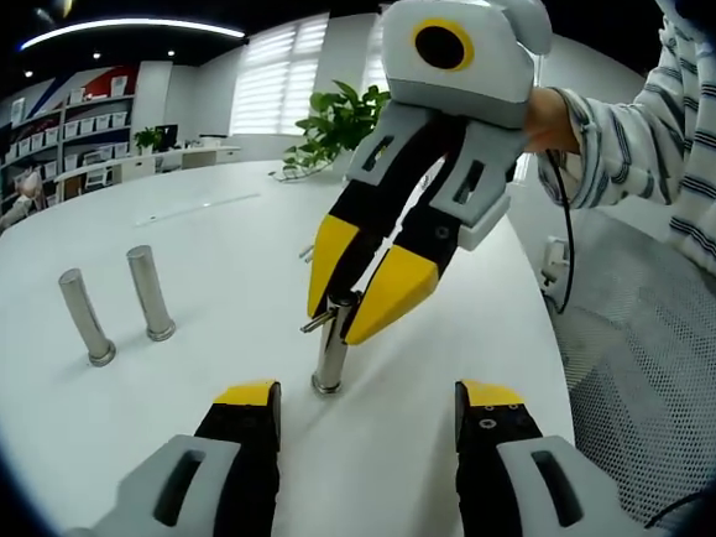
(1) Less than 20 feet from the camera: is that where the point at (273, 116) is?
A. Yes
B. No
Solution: A
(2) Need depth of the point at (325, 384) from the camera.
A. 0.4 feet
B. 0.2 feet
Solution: A
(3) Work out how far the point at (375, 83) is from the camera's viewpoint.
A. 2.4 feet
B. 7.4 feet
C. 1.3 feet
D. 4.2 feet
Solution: B
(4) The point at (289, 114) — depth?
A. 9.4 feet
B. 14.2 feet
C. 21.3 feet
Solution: A
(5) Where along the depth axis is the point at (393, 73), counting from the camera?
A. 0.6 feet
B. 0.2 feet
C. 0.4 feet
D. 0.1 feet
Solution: C
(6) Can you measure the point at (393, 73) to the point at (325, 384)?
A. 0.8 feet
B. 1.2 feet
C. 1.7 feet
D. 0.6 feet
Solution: D
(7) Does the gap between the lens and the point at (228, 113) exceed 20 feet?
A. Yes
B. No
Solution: B
